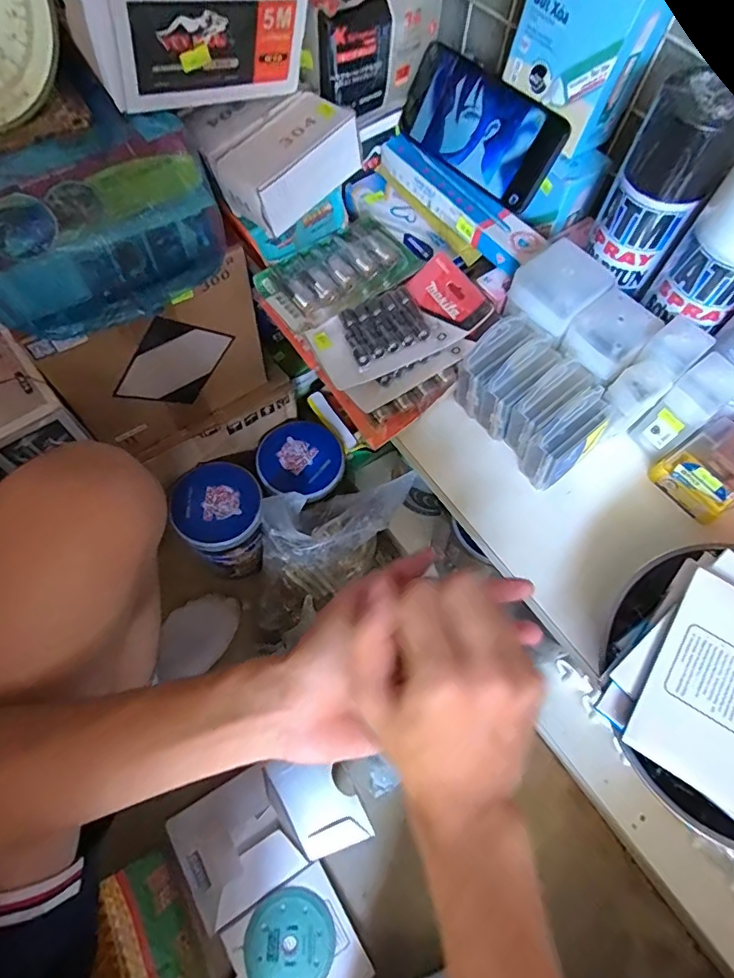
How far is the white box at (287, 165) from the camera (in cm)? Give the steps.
Edge pixels: (233, 213), (353, 112)
Real size across the view: about 13.5 cm
Size in the image = sqrt((353 - 233)^2 + (213 - 112)^2) = 157 px
Focal length: about 510 px
Distance from the camera = focal length * real size / size in the image = 510 * 13.5 / 157 = 43.9 cm
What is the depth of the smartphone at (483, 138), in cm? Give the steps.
Edge pixels: (409, 86), (549, 171)
Real size across the view: about 14.7 cm
Size in the image = sqrt((549 - 409)^2 + (171 - 86)^2) = 164 px
Distance from the camera = focal length * real size / size in the image = 510 * 14.7 / 164 = 45.7 cm
